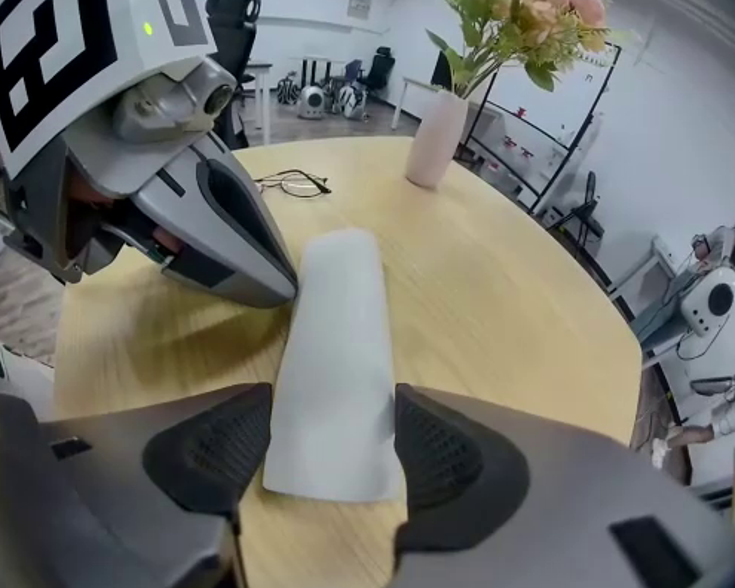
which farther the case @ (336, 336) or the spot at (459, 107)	the spot at (459, 107)
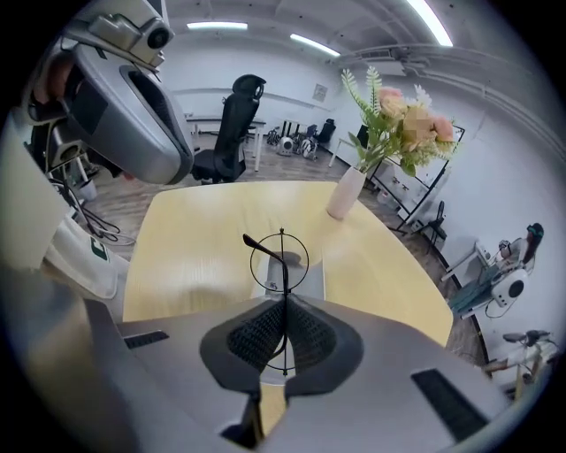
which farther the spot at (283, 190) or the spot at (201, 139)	the spot at (201, 139)
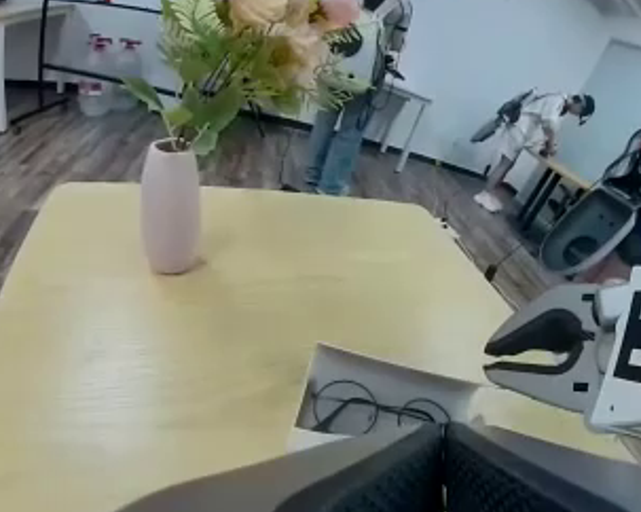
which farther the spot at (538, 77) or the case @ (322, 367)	the spot at (538, 77)
